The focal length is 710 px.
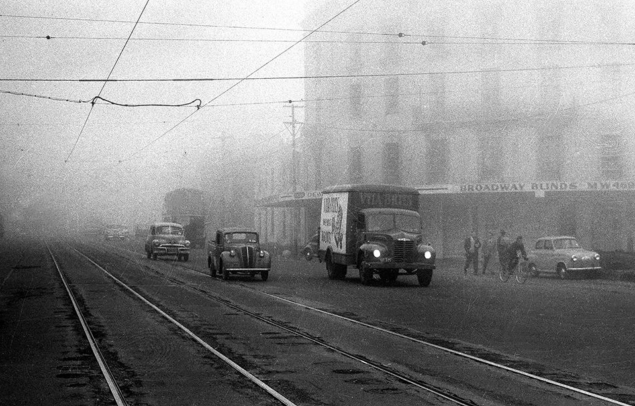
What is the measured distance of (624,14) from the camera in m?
33.7

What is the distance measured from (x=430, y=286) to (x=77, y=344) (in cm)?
1474

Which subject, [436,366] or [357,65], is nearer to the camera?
[436,366]

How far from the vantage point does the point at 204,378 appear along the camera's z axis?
8.71 metres

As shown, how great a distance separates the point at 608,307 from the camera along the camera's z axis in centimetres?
1691

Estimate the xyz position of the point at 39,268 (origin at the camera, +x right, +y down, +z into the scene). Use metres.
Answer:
(-12.11, 2.86, 31.26)

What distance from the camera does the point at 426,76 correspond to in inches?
1937

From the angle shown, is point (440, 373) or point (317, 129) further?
point (317, 129)

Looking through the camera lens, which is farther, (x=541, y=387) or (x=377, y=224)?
(x=377, y=224)

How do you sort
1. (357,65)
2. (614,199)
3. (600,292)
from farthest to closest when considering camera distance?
(357,65)
(614,199)
(600,292)

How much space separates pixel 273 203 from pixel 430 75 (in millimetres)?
14834

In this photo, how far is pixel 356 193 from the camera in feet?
82.7

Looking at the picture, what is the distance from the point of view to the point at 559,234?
141ft

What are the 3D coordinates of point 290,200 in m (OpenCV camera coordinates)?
(-1.85, -0.18, 48.62)

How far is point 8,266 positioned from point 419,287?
19450 mm

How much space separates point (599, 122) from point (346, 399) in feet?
128

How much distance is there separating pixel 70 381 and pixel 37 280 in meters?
17.5

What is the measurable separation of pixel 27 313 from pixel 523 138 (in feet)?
119

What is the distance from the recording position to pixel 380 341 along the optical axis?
11.6 metres

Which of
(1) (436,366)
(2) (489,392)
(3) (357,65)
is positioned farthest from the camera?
(3) (357,65)

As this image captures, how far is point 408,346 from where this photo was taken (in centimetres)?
1108

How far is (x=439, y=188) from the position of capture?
41.2 meters

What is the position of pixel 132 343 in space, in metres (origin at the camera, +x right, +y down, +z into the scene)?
(-2.99, 2.27, 11.55)
